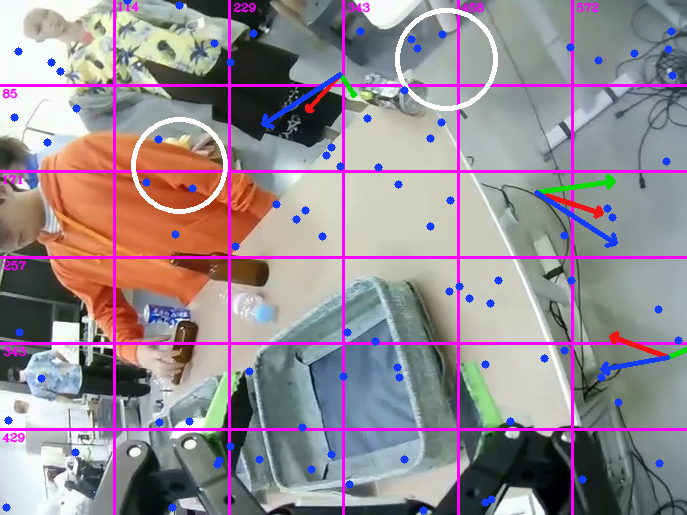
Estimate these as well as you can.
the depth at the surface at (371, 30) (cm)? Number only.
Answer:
205.0
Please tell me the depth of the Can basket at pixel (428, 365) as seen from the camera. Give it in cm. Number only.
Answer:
39.3
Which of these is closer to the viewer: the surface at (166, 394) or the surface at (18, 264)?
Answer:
surface at (166, 394)
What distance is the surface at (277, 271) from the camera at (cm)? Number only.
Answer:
73.5
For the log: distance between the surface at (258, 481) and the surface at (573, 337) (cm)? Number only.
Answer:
98.0
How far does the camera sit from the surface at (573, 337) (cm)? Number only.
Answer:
103.1
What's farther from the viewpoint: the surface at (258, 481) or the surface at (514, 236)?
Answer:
surface at (514, 236)
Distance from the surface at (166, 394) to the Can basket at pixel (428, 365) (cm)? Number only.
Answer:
106.6
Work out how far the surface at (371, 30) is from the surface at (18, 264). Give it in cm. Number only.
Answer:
556.0
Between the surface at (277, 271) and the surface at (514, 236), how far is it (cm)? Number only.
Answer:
90.5
